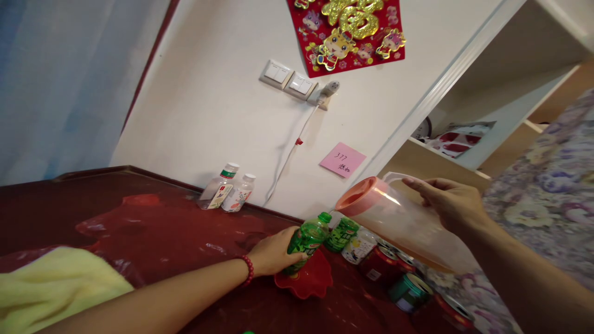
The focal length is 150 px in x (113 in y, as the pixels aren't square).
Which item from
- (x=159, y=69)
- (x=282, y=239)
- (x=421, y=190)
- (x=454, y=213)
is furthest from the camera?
(x=159, y=69)

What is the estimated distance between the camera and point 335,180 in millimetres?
583

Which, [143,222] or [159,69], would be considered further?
[159,69]

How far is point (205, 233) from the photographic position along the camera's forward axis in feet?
1.210

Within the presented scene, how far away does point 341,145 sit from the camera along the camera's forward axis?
1.837ft

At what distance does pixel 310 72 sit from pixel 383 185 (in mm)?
504

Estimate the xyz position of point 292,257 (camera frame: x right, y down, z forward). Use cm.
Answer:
(0.0, 24.4, 29.7)

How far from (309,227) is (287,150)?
334 millimetres

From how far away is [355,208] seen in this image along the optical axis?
0.846ft

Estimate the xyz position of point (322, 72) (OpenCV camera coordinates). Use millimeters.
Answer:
(97, -405, 476)

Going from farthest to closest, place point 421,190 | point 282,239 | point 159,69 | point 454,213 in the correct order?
1. point 159,69
2. point 282,239
3. point 421,190
4. point 454,213

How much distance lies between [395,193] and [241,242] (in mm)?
399

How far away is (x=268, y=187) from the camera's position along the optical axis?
1.884 feet

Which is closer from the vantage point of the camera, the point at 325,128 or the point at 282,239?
the point at 282,239

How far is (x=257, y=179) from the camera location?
1.866 feet

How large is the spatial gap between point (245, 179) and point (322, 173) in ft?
0.941

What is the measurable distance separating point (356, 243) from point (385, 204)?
1.078 feet

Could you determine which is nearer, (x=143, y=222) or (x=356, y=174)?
(x=143, y=222)

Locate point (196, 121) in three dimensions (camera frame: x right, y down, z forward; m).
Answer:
(-0.324, -0.203, 0.497)

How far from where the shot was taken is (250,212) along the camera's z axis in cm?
53.2

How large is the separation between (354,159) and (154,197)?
0.687m

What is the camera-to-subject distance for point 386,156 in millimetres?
584

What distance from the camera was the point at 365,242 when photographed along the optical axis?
45.4 centimetres
